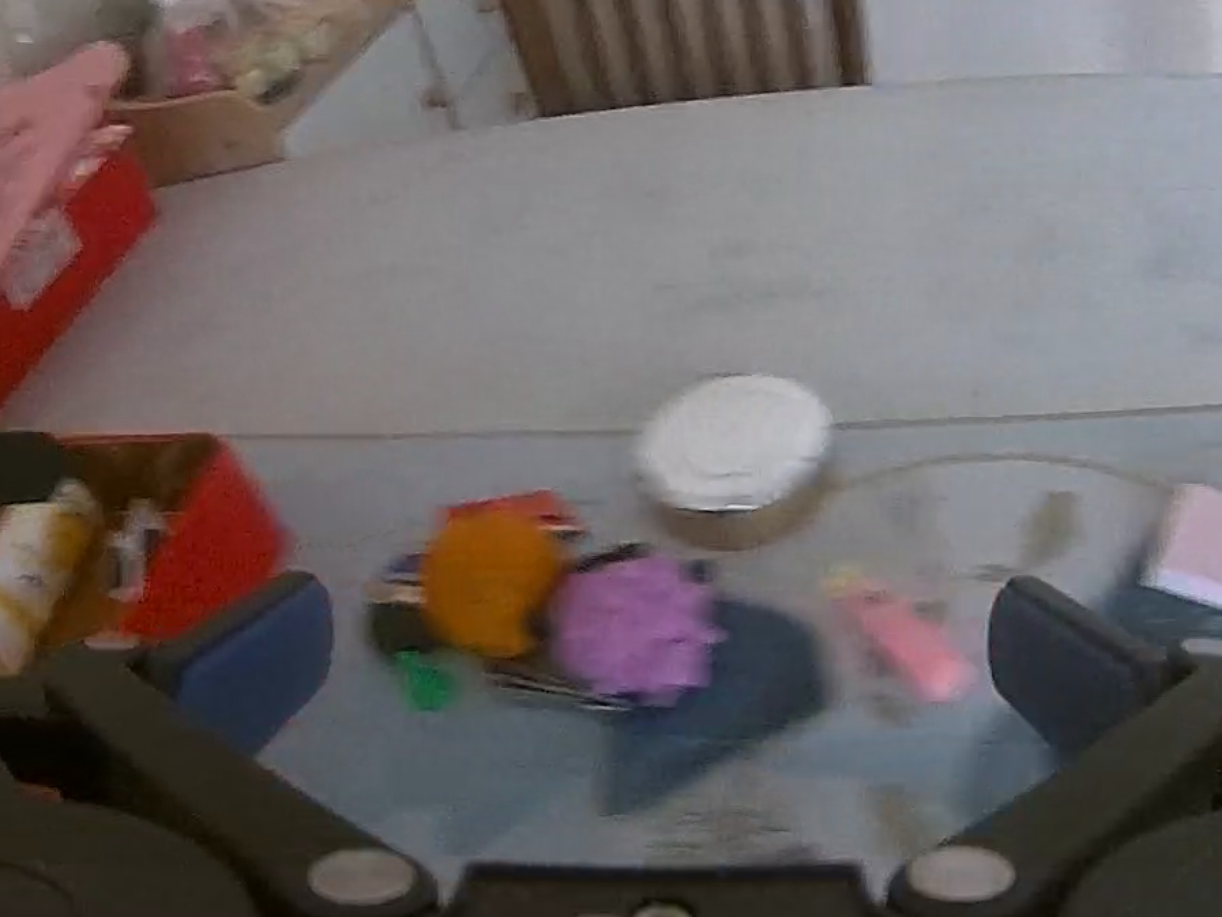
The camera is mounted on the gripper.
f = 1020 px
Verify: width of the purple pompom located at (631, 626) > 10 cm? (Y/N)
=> N.
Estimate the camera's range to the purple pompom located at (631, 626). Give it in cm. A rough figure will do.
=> 31
